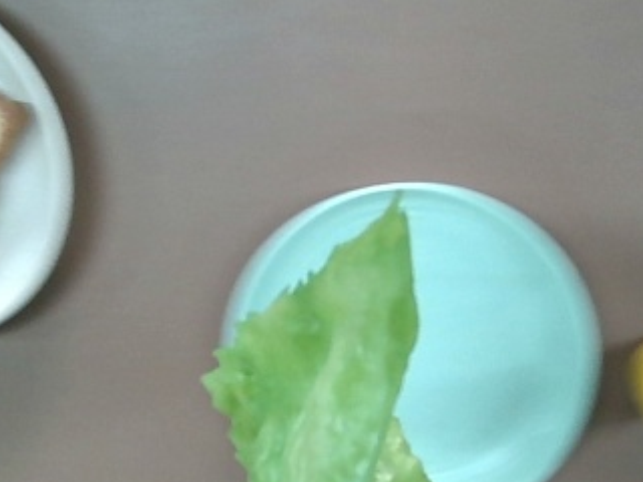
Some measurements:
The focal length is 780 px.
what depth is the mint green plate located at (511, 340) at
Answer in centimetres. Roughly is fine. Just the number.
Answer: 43
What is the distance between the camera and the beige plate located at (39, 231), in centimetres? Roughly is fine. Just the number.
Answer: 45
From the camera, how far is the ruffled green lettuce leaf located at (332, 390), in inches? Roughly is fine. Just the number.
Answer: 5
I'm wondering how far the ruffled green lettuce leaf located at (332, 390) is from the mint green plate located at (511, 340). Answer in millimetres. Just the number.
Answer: 310
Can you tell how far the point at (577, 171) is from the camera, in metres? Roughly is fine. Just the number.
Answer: 0.41
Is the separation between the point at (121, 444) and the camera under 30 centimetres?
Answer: no
